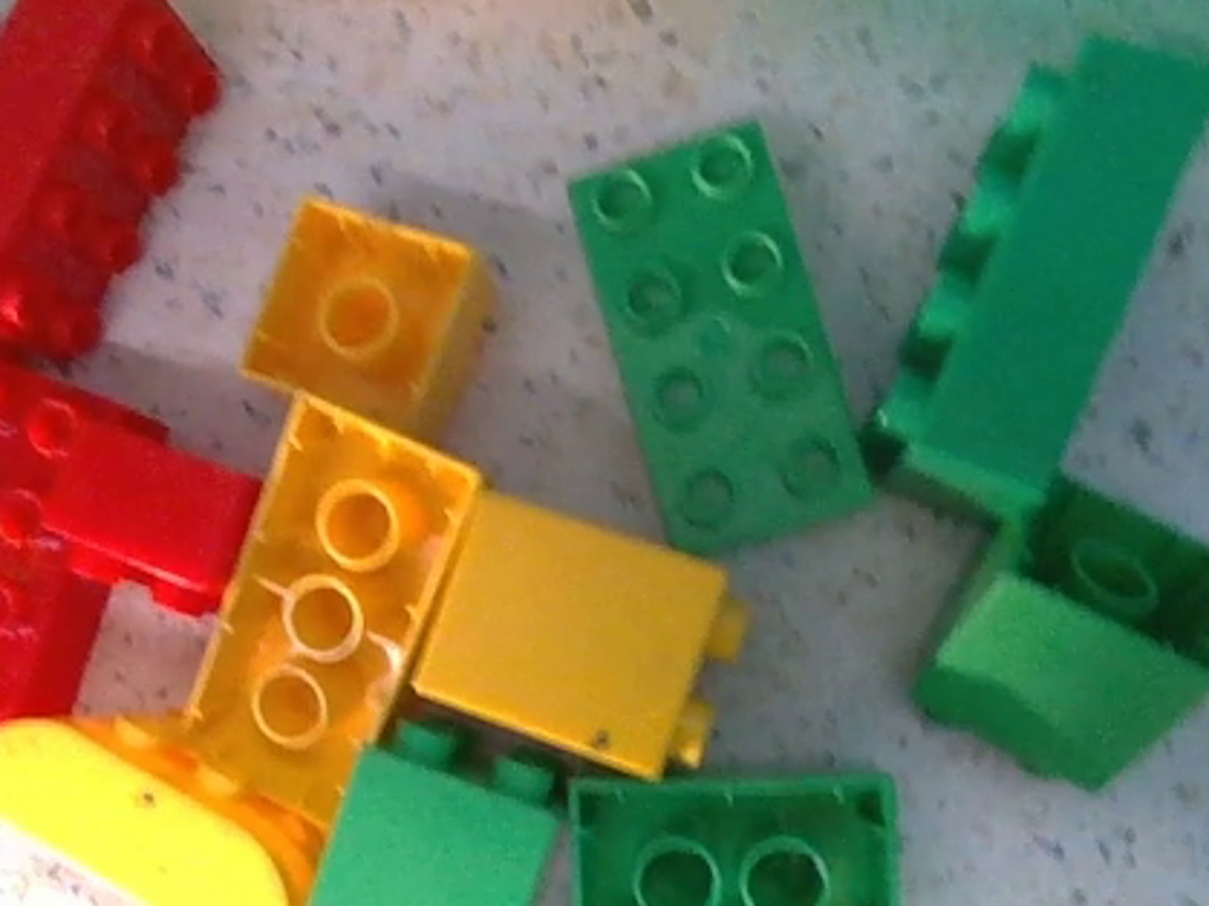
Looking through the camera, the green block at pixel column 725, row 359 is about 7 inches away.
